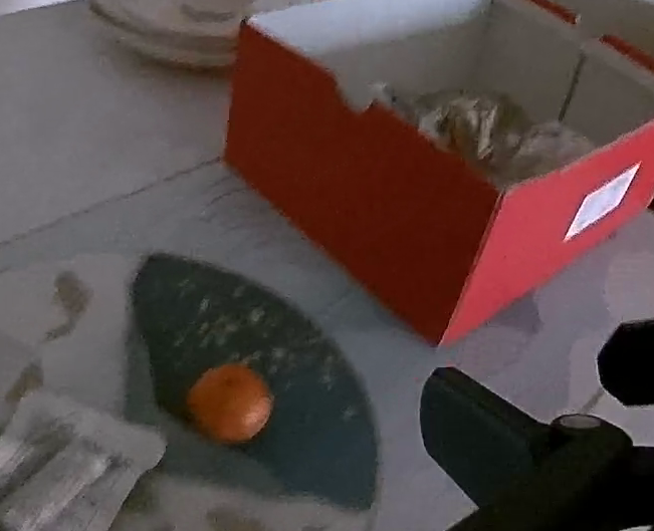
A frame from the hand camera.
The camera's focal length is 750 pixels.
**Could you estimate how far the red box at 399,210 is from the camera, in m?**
0.408 m.

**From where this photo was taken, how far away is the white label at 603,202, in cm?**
47.0 cm.

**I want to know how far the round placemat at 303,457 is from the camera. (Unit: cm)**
35.6 cm.

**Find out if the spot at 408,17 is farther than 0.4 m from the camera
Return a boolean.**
True

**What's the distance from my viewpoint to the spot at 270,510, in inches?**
13.0 in.

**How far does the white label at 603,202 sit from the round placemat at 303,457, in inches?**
10.2 in.

